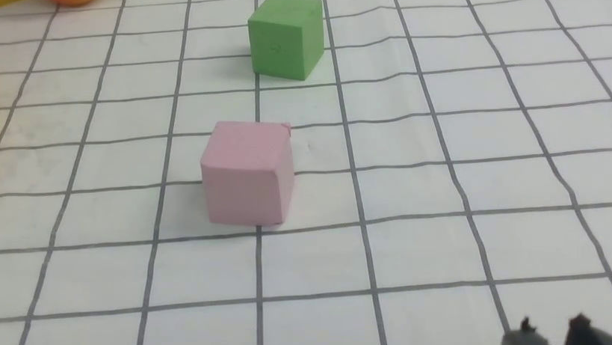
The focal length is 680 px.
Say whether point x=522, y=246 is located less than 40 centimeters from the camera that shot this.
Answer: Yes
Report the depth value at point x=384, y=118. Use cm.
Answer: 36.9
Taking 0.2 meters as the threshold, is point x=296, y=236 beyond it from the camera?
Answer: Yes
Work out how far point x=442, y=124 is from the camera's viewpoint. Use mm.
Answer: 361
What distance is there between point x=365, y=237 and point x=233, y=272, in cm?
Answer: 6.1
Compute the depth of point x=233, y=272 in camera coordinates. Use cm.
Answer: 29.5
